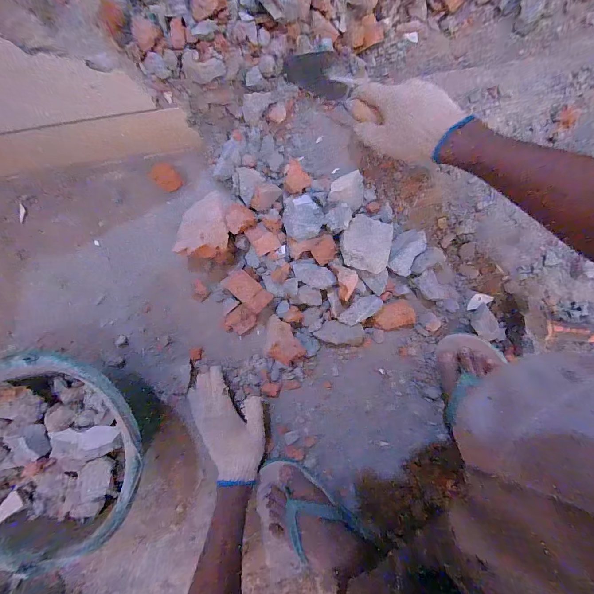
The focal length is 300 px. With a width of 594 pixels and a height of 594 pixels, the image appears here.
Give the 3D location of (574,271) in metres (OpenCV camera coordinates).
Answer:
(0.472, -0.043, 0.506)

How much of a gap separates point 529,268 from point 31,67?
0.866 metres

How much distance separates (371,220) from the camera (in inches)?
19.20

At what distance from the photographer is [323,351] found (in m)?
0.512

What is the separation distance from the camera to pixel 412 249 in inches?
19.42

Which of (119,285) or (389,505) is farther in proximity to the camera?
(119,285)

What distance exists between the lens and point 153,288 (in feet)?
1.798

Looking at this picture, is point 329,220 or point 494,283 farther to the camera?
point 494,283

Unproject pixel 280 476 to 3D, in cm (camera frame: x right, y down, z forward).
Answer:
(-2.8, 30.0, 49.9)

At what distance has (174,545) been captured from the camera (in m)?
0.512

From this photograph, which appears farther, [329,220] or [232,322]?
[232,322]

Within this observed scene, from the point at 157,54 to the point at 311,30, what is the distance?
24.6cm

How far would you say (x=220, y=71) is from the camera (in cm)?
42.8

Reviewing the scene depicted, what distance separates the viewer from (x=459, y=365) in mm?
490

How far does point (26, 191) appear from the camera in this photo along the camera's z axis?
1.759ft

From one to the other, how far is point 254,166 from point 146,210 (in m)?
0.219

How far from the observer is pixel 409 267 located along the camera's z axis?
1.615ft

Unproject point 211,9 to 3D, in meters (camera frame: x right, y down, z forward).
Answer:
(-0.115, -0.384, 0.398)

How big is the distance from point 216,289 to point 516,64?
65.5 cm

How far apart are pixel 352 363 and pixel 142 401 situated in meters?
0.367

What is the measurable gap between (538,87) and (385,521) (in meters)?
0.770
